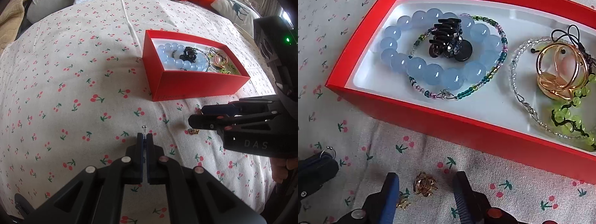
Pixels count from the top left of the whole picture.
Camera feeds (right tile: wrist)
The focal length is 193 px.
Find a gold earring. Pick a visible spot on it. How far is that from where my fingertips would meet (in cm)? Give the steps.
Where the fingertips would meet: pixel (428, 181), depth ≈ 12.9 cm
Gold earring: pixel (424, 183), depth ≈ 12.4 cm
Forward = object depth - fingertip depth = 12.4 - 12.9 = -0.5 cm
Right of the fingertips ≈ -0.3 cm
Down from the fingertips ≈ 0.0 cm
Total distance = √(forward² + right² + down²) = √((-0.5)² + (-0.3)² + 0.0²) = 0.6 cm
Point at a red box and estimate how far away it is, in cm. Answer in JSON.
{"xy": [351, 93], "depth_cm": 9.2}
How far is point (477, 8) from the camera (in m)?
0.102
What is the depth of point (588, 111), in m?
0.074
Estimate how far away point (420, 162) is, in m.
0.128
